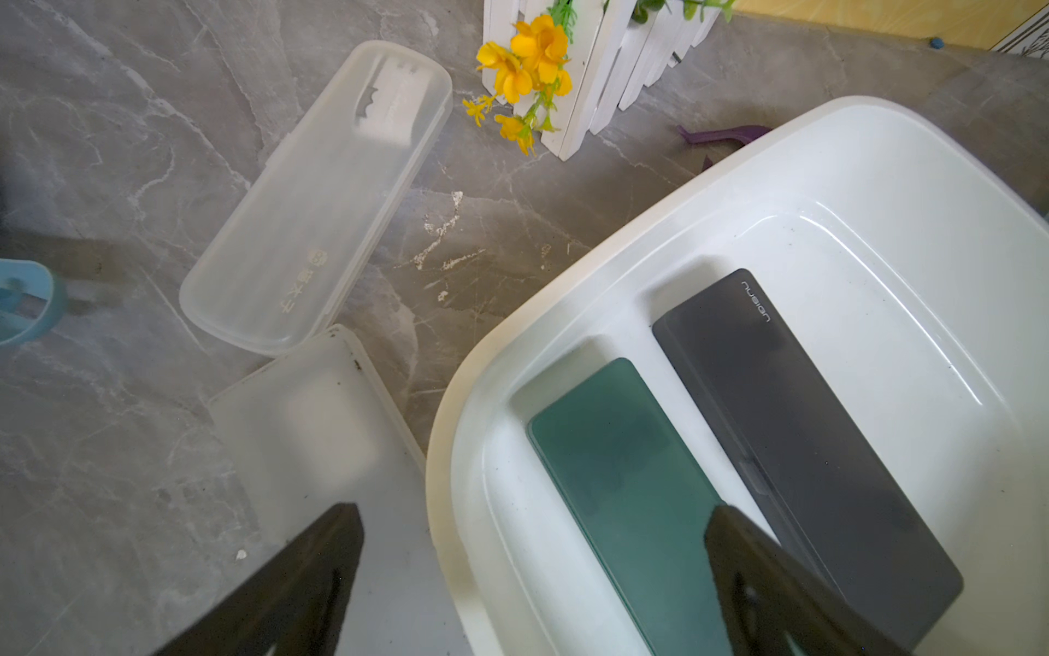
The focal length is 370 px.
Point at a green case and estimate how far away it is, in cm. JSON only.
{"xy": [639, 495], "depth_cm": 19.1}
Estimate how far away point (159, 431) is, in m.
0.190
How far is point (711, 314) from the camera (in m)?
0.225
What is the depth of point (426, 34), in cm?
29.3
